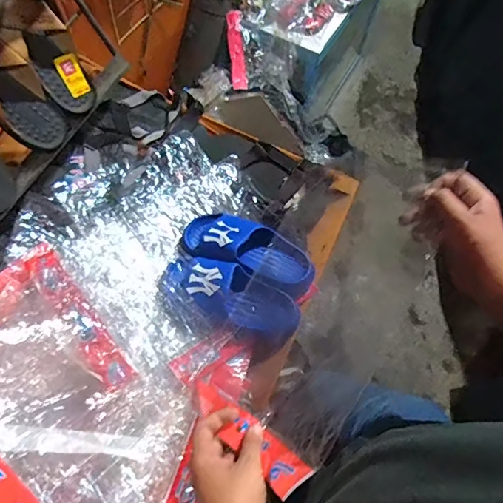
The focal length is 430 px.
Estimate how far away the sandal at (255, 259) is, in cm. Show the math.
Edges: (187, 225), (314, 279)
Actual size ≈ 22.9 cm
Size in pixels = √((314 - 187)² + (279 - 225)²) = 138 px
Distance from the camera = focal length × actual size / size in pixels = 430 × 22.9 / 138 = 71.4 cm
